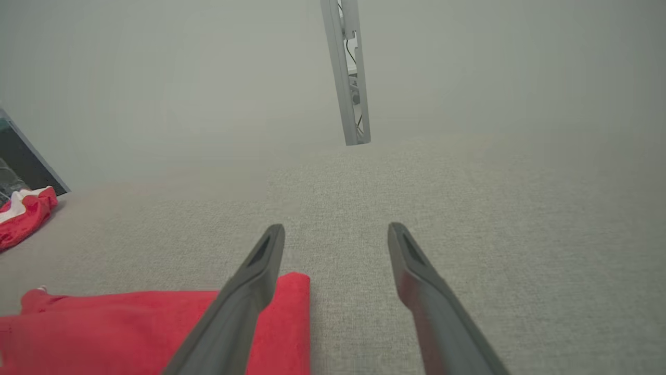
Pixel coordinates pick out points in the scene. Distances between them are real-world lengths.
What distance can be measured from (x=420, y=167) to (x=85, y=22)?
0.83 m

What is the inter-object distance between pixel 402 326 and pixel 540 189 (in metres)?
0.19

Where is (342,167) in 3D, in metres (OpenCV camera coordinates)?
(0.015, -0.024, 0.338)

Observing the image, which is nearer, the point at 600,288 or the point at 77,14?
the point at 600,288

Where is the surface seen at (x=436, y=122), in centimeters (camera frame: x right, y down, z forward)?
(27.2, -16.4, 66.5)

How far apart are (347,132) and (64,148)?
0.89 meters

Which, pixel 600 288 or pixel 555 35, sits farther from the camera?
pixel 555 35

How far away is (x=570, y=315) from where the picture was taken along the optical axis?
139 mm

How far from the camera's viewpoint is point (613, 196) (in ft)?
0.70

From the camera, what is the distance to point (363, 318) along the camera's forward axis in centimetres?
16.0

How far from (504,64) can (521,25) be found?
3.07 inches

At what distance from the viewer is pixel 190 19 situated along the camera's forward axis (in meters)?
0.57

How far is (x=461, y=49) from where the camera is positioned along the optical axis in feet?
1.85

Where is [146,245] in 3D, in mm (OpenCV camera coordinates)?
(-193, 62, 265)

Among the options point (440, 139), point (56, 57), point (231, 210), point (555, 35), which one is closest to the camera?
point (231, 210)

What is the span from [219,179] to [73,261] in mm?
185

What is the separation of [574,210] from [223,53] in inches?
27.54

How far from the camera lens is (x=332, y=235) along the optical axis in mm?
226

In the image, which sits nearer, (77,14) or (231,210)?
(231,210)

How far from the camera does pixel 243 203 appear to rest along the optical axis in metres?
0.30

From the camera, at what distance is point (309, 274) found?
19.4 centimetres

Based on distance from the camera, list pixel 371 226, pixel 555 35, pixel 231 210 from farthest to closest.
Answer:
1. pixel 555 35
2. pixel 231 210
3. pixel 371 226

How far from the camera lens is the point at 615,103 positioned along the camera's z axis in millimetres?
568
